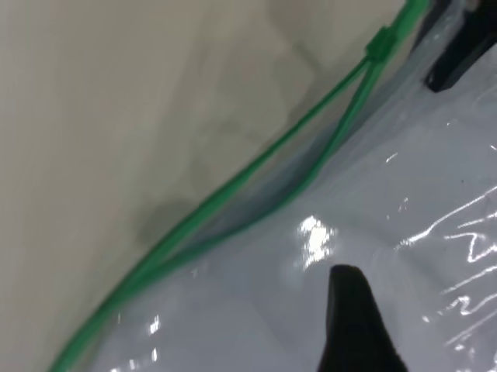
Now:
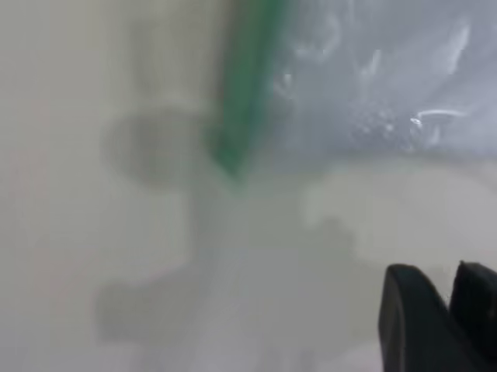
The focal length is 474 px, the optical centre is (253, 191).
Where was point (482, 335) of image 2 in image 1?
on the gripper
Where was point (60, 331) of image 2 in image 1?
out of view
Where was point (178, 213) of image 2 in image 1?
out of view
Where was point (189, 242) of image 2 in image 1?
out of view
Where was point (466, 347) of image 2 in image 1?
on the gripper
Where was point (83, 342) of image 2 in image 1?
out of view
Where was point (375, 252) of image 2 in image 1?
out of view
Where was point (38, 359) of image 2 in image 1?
out of view
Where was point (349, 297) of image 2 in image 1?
out of view
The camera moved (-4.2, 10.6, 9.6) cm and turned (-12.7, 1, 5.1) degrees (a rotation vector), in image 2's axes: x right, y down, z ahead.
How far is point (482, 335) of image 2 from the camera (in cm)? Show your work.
Match in image 1: it moves with the camera, so can't triangulate
Depth by eye ≈ 10.6 cm
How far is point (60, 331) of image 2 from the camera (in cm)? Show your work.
Match in image 1: out of view, so can't triangulate
Depth by eye ≈ 21.0 cm
